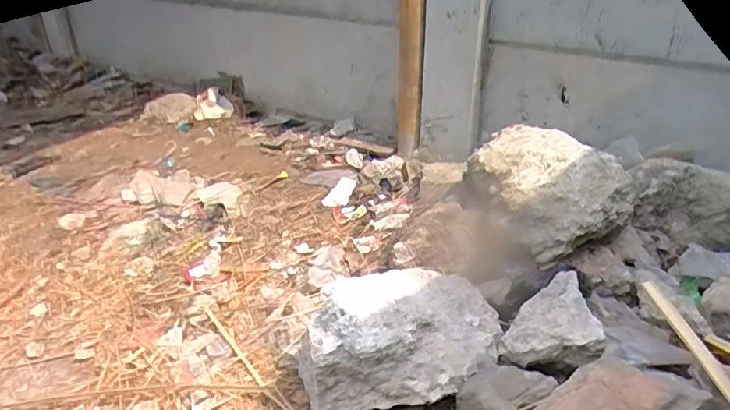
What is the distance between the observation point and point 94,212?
152.2 centimetres

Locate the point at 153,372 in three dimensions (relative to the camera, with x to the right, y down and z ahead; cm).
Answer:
(-40.9, 32.3, 103.3)

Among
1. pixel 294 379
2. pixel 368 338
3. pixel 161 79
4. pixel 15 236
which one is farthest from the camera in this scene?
pixel 161 79

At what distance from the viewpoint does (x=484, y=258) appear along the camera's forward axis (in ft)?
3.731

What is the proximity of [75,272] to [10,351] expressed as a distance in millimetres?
229

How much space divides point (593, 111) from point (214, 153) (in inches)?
47.69

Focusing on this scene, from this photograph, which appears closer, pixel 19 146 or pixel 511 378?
pixel 511 378

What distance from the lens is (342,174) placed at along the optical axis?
5.581 ft

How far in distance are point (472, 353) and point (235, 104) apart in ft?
5.250

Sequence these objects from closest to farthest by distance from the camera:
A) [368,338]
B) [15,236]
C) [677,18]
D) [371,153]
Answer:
[368,338]
[677,18]
[15,236]
[371,153]

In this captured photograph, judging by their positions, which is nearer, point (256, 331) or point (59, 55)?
point (256, 331)

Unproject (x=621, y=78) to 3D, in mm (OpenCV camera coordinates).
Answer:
(633, -313, 1322)

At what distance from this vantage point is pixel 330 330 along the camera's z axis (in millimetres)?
844

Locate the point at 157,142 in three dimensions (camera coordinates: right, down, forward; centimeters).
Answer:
(-73.6, -22.2, 189.5)

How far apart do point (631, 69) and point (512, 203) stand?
19.39 inches

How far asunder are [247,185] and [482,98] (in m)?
0.753

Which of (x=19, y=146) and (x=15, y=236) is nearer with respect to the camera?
(x=15, y=236)

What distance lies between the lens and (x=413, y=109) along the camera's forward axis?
5.401 feet

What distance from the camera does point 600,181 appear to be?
1.080m

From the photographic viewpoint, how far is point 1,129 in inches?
74.40

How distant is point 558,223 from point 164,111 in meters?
1.528

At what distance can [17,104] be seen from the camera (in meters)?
2.168

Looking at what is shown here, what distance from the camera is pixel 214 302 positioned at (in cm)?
116.7
